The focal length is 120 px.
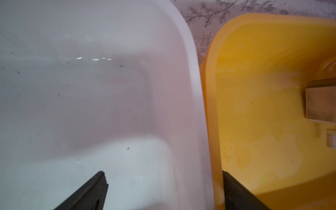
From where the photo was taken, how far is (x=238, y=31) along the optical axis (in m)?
0.097

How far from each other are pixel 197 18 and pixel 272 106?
0.161 meters

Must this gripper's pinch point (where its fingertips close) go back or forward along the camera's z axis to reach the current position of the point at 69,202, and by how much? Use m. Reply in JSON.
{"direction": "back", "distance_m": 0.032}

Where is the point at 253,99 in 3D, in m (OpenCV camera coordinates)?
(0.127, -0.012, 0.168)

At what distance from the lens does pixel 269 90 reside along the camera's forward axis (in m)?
0.174

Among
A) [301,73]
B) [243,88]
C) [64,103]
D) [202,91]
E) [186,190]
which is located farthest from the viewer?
[301,73]

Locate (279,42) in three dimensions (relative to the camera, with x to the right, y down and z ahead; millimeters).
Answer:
(121, -64, 123)

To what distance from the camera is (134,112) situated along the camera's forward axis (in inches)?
5.37

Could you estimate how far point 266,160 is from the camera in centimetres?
16.8

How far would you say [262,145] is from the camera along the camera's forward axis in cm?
16.8

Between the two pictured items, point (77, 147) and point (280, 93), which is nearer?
point (77, 147)

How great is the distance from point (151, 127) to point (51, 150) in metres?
0.103

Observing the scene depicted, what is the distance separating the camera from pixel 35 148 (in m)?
0.117

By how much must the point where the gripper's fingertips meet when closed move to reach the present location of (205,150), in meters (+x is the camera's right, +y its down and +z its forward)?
(0.027, -0.023, -0.017)

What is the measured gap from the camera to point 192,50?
0.080 metres

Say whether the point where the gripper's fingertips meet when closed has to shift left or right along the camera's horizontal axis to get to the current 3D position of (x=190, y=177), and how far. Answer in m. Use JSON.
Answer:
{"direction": "right", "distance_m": 0.021}

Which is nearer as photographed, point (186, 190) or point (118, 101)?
point (186, 190)

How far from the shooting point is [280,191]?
0.562ft

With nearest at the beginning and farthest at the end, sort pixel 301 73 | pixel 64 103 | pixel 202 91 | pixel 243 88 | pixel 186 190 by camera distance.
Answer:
pixel 202 91, pixel 186 190, pixel 64 103, pixel 243 88, pixel 301 73

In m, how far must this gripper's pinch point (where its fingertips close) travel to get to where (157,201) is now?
0.067

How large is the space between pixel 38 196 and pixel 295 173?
1.081ft

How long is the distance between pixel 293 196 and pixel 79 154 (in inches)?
11.71

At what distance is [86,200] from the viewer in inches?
2.81

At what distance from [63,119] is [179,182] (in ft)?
0.437

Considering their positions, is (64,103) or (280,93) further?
(280,93)

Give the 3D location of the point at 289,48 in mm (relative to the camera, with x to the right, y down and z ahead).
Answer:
(143, -64, 134)

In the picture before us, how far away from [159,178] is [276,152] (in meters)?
0.175
